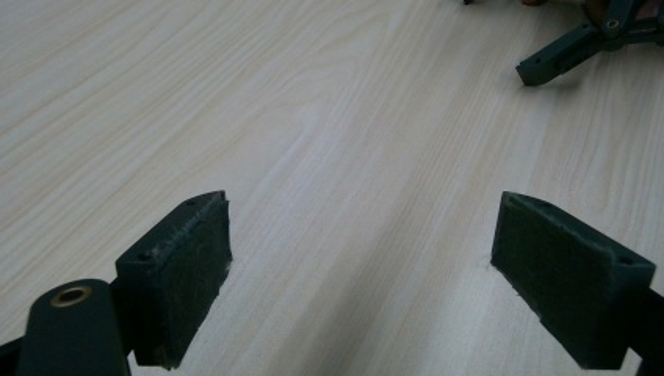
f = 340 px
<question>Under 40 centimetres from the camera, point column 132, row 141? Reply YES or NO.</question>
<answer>YES.</answer>
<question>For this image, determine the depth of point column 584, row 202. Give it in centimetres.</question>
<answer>Roughly 17.9 centimetres.</answer>
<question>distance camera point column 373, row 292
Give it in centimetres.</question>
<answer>Roughly 15.3 centimetres.</answer>
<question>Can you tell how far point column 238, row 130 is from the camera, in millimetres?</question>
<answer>Roughly 195 millimetres.</answer>
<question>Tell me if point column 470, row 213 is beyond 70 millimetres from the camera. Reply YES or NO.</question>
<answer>YES.</answer>
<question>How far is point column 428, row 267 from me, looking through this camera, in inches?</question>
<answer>Roughly 6.3 inches.</answer>
